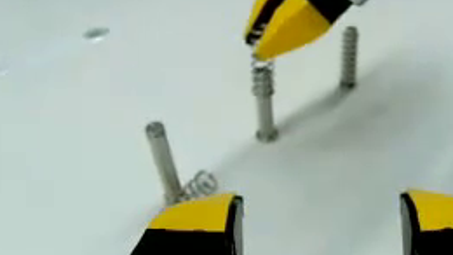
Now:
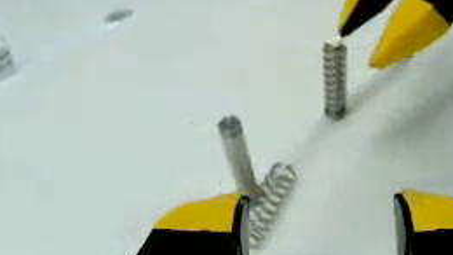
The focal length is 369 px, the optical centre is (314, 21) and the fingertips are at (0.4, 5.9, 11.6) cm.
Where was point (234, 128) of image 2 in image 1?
[157, 131]
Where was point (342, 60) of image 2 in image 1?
[268, 80]
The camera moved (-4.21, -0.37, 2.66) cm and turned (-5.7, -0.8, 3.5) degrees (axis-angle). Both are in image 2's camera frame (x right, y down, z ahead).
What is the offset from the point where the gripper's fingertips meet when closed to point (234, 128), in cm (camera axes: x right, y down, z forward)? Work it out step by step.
In image 1: (157, 131)
Lens distortion: too large to triangulate
Depth by eye ≈ 16.2 cm
Right of the camera ≈ -3.7 cm
Down from the camera ≈ 4.9 cm
From the fingertips = (right, down, depth) - fingertips = (-3.7, 4.9, 16.2) - (0.4, 5.9, 11.6) = (-4.1, -1.0, 4.6) cm
If I closed now, would that point be between the fingertips? no
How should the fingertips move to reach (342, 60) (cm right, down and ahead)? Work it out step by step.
In image 1: (268, 80)
Lens distortion: small
Without the rotation = (268, 80) rotated by (5.7, 0.8, -3.5) degrees = (276, 45)
Parallax in x = 276 - 342 = -66 px
Pixels from centre = 276 - 314 = -38 px
Depth = (focal length · move right - pixels from centre · move ahead) / parallax = (369 · (-4.21) - (-38) · 2.66) / (-66) = (-1553.49 - (-101.08)) / (-66) = -1452.41 / (-66) = 22.0 cm
Right of the camera = (x - centre x) · depth / focal length = (342 - 314) · 22.0 / 369 = 1.7 cm
Down from the camera = (y - centre y) · depth / focal length = (60 - 21) · 22.0 / 369 = 2.3 cm
From the fingertips = (right, down, depth) - fingertips = (1.7, 2.3, 22.0) - (0.4, 5.9, 11.6) = (1.3, -3.6, 10.4) cm
If I closed now, would that point be between the fingertips? no
